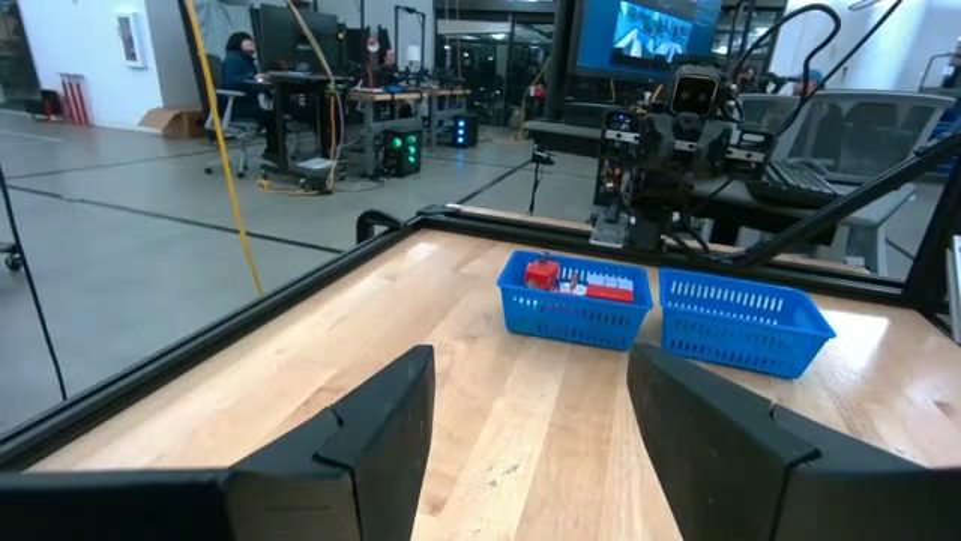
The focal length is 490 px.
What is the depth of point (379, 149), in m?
4.901
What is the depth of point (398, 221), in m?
0.754
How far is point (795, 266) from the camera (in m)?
0.713
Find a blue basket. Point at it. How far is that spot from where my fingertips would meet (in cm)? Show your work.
Where the fingertips would meet: pixel (529, 361), depth ≈ 11.0 cm
Blue basket: pixel (742, 323), depth ≈ 43.0 cm
Forward = object depth − fingertip depth = 43.0 − 11.0 = 32.0 cm
Right of the fingertips ≈ 21.9 cm
Down from the fingertips ≈ 2.3 cm
Distance = √(forward² + right² + down²) = √(32.0² + 21.9² + 2.3²) = 38.8 cm
